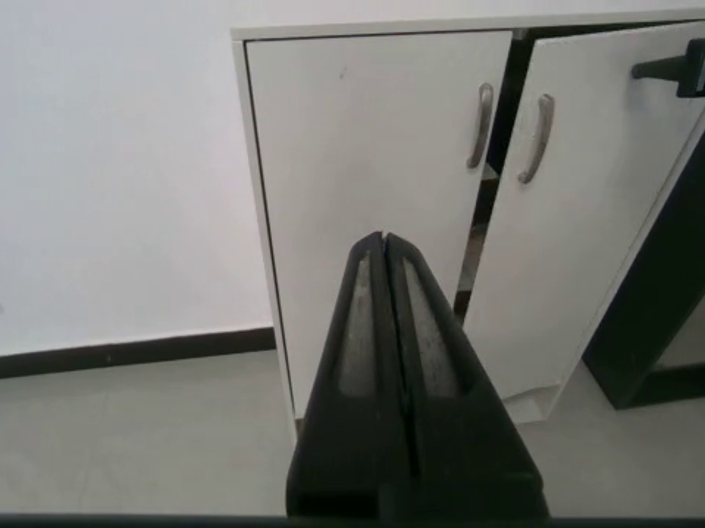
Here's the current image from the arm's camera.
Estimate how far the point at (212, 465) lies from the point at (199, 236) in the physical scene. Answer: Roughly 491 millimeters
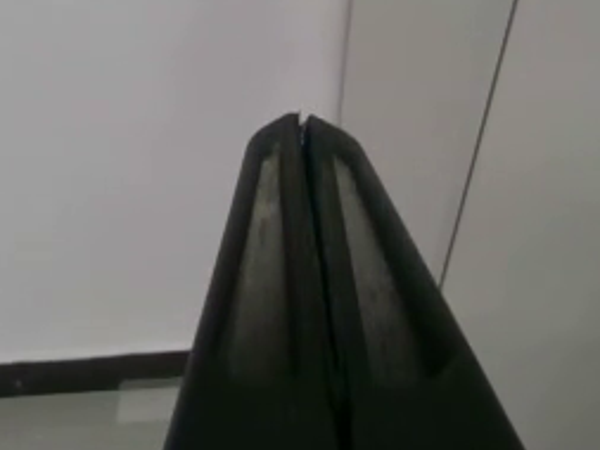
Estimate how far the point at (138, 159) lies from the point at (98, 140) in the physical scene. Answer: Roughly 50 millimeters
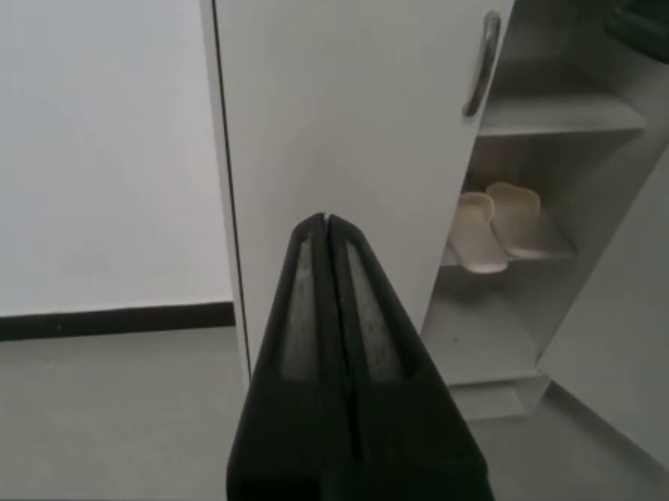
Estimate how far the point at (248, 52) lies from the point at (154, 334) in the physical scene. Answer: Roughly 843 millimeters
